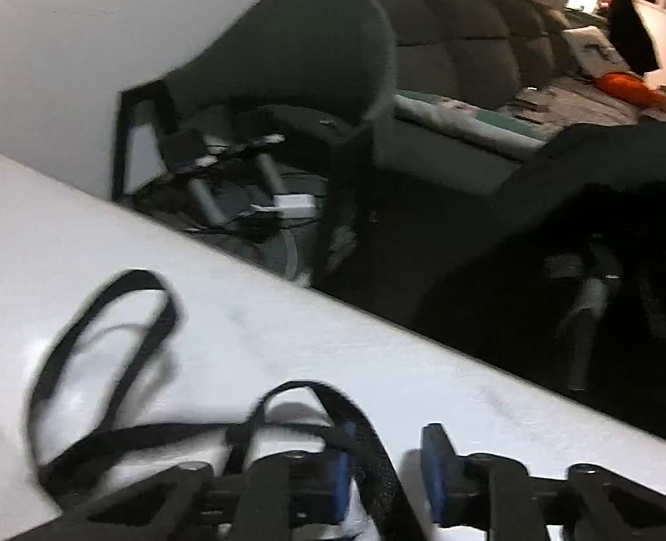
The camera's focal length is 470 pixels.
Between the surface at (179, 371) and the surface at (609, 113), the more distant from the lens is the surface at (609, 113).
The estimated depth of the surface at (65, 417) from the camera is 16 cm.
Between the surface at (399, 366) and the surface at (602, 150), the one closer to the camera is the surface at (399, 366).
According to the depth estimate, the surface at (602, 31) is 268 cm from the camera.
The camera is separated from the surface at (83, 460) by 12 cm.
